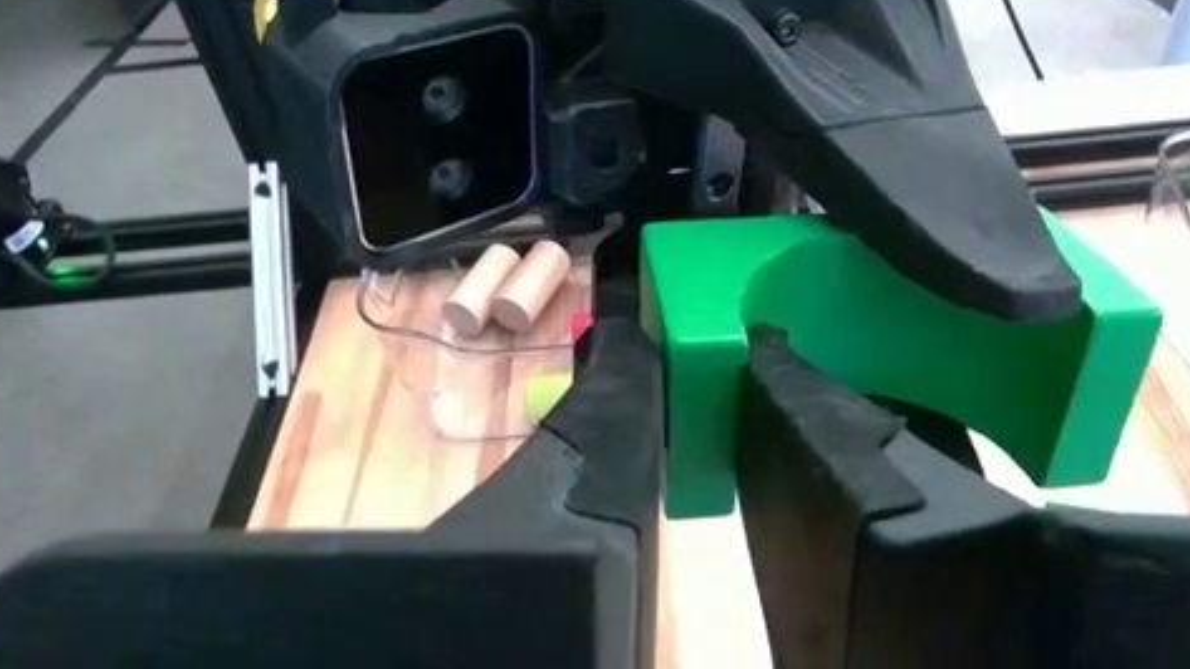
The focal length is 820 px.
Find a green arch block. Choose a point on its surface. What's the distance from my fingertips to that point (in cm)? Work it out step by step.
Where the fingertips would meet: at (699, 359), depth ~ 10.9 cm
Green arch block: at (1035, 381), depth ~ 10.8 cm
Ahead = object depth - fingertip depth = 10.8 - 10.9 = -0.1 cm
Right of the fingertips ~ 4.5 cm
Down from the fingertips ~ 0.3 cm
Straight-line distance = sqrt(ahead**2 + right**2 + down**2) = sqrt((-0.1)**2 + 4.5**2 + 0.3**2) = 4.5 cm
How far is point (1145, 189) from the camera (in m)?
0.593
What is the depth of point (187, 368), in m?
1.627
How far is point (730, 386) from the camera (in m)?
0.095
